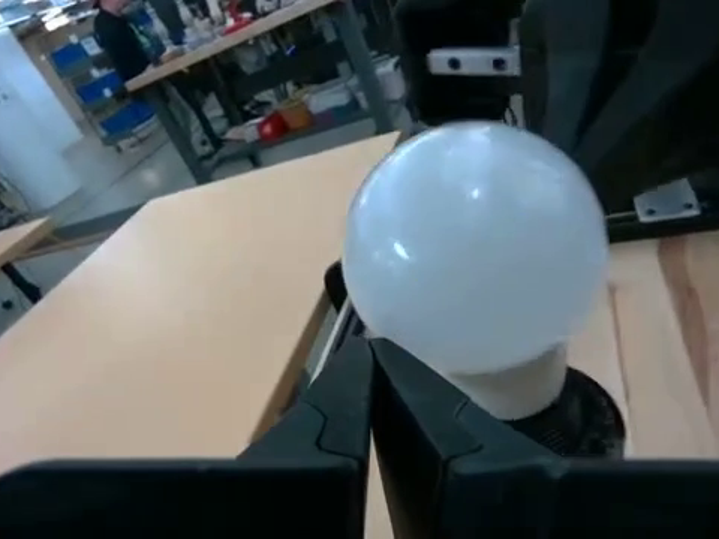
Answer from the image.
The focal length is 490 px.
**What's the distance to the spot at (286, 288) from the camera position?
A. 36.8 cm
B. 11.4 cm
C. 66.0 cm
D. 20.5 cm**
C. 66.0 cm

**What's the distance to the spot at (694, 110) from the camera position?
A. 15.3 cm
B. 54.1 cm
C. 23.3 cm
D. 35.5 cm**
A. 15.3 cm

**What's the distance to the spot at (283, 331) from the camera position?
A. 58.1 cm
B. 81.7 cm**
A. 58.1 cm

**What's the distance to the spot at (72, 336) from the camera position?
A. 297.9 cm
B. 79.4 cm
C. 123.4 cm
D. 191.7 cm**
B. 79.4 cm

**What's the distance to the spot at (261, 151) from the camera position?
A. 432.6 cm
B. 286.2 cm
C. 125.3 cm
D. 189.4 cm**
B. 286.2 cm

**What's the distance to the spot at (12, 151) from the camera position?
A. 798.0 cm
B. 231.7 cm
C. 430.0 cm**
C. 430.0 cm

